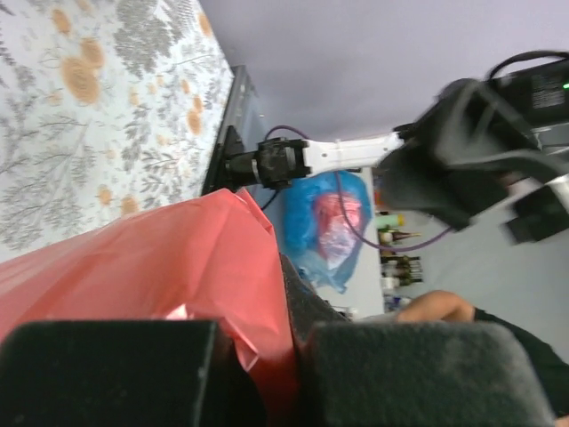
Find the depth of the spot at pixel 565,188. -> about 11.3 in
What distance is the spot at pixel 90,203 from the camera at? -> about 13.6 in
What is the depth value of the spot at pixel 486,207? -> about 11.9 in
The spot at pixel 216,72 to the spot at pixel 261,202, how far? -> about 11.8 in
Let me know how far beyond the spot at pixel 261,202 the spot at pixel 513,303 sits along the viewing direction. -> about 65.0 in
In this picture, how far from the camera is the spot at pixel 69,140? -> about 13.0 in
